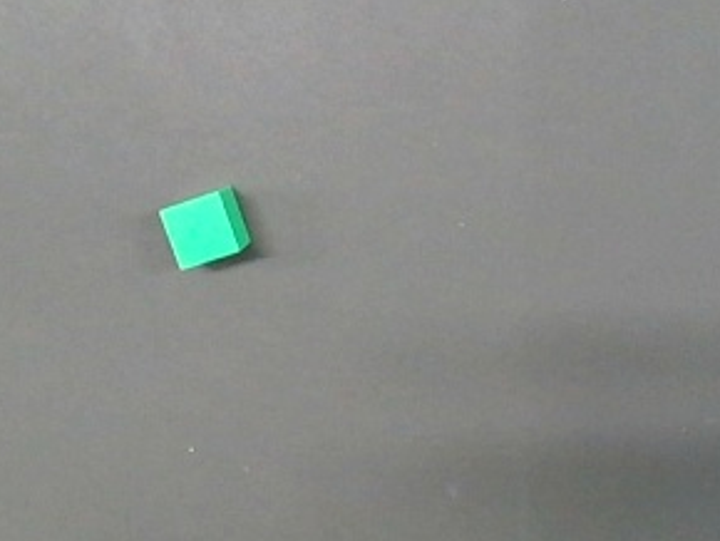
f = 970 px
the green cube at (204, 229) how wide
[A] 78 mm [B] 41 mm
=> B
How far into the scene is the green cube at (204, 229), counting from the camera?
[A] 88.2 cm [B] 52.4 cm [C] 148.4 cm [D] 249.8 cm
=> B
